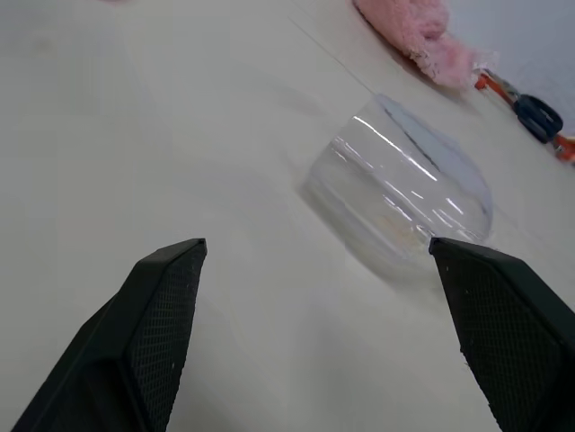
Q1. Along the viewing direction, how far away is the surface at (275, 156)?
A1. 20.3 cm

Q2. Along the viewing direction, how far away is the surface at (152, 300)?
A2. 6.6 cm

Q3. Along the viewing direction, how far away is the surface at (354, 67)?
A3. 33.5 cm

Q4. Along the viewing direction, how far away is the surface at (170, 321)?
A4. 7.4 cm

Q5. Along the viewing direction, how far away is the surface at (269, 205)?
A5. 18.0 cm

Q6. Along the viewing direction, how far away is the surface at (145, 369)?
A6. 6.3 cm

